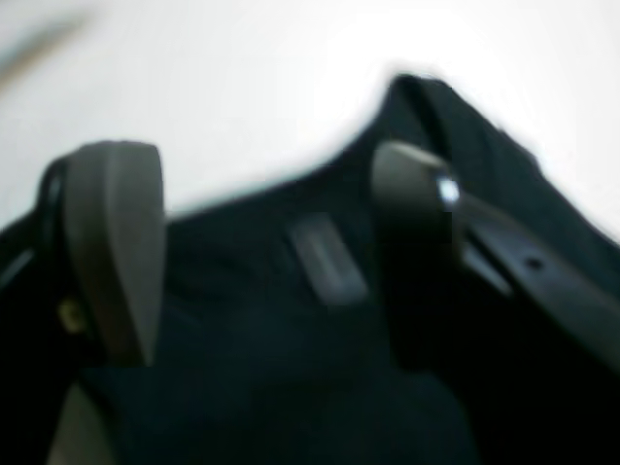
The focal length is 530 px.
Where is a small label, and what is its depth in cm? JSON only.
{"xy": [327, 258], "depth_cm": 24.3}
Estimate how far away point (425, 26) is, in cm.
31.2
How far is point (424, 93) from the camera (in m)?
0.280
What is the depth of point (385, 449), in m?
0.207
